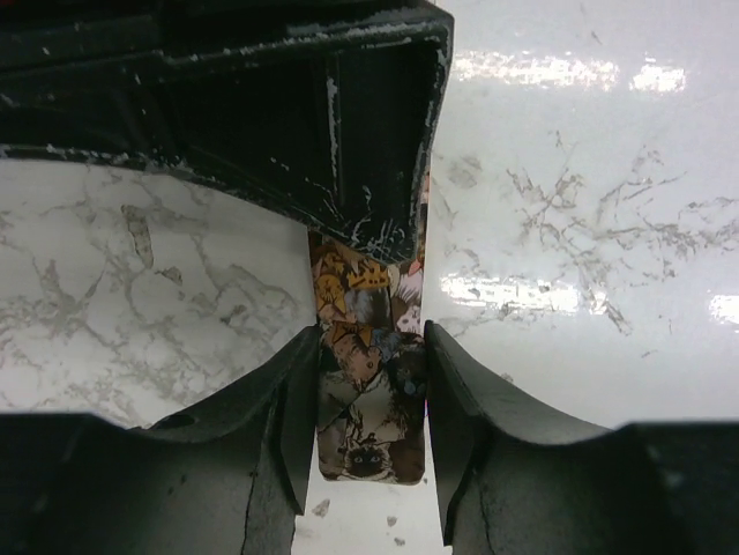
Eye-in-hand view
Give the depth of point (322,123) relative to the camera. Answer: About 9.9 centimeters from the camera.
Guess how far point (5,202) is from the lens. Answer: Around 18.4 centimeters.
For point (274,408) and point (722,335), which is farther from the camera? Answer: The more distant is point (722,335).
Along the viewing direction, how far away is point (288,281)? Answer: It's roughly 18.9 centimeters from the lens.
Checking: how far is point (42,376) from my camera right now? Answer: It's about 20.1 centimeters away.
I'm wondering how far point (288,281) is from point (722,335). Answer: 18.7 centimeters
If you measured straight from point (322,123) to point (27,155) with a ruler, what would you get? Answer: The distance is about 5.6 centimeters.
